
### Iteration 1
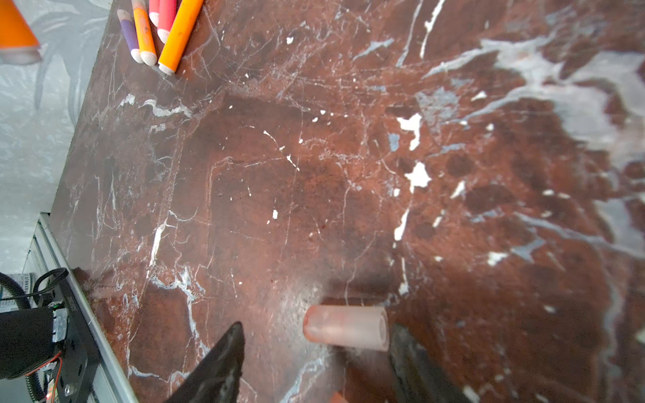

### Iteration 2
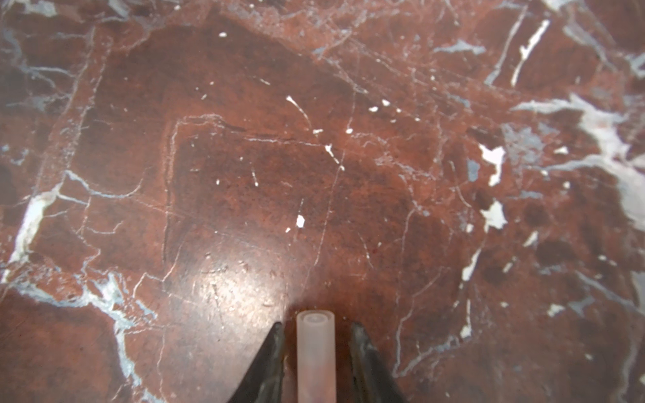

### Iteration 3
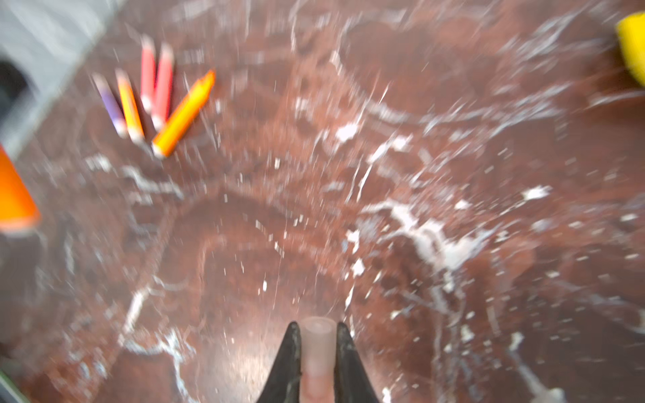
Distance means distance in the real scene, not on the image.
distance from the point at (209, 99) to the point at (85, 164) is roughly 20.4 centimetres
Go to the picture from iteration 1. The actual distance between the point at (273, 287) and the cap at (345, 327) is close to 5.2 centimetres.
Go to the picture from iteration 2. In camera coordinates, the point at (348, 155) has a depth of 10.4 centimetres.
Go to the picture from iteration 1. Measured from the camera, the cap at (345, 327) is 9.7 centimetres away.
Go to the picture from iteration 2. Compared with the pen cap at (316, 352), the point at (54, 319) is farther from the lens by 2.5 centimetres.
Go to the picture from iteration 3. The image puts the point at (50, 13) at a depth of 42.3 centimetres.
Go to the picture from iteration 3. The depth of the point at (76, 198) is 30.3 centimetres.
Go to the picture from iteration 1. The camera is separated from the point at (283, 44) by 16.1 centimetres.
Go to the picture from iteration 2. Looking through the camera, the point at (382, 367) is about 6.8 centimetres away.
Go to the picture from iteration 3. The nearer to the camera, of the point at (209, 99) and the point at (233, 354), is the point at (233, 354).
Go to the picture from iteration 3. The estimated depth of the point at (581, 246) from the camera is 15.4 centimetres.
